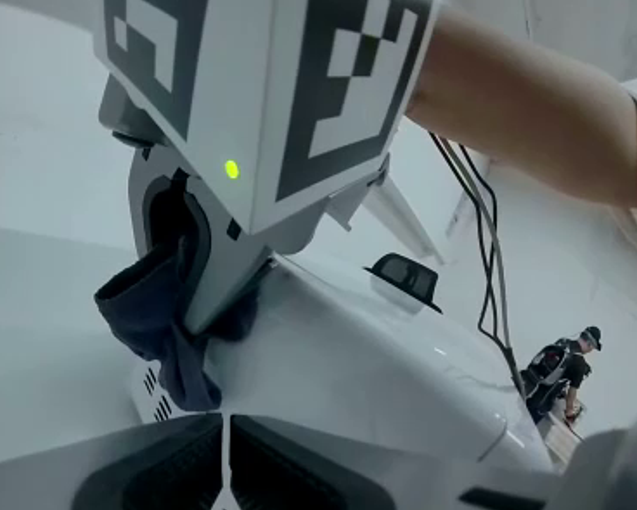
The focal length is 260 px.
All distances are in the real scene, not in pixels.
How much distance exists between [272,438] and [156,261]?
10.0 centimetres

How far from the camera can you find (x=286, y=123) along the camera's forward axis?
0.04m

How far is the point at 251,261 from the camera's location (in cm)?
9.9

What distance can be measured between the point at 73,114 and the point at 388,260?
4.903 ft

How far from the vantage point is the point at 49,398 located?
0.520 feet

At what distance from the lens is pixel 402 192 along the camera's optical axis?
68.36 inches

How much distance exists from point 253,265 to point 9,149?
78.0 centimetres

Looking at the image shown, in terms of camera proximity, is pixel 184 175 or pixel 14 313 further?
pixel 14 313

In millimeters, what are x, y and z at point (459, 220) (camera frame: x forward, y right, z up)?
(3320, 1745, 444)

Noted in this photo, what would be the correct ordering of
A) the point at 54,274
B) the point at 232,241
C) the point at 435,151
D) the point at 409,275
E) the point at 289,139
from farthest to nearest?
the point at 435,151 > the point at 409,275 > the point at 54,274 > the point at 232,241 > the point at 289,139

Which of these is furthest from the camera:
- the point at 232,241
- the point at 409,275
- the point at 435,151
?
the point at 435,151

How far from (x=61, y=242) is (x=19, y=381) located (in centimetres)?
51.7

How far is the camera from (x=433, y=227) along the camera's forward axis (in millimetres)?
2576

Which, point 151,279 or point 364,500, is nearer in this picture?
point 364,500

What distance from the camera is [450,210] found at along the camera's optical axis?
283.9cm

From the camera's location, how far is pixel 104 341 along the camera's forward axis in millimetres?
299

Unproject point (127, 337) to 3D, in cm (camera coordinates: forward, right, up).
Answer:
(11.5, -10.6, -4.6)

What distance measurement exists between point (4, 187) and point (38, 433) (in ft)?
2.17

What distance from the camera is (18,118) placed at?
1.083 feet

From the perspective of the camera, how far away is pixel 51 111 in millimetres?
392

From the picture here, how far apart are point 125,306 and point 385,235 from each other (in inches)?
83.74

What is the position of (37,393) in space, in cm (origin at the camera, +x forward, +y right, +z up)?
(15.1, -30.3, -15.2)

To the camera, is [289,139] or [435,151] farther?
[435,151]
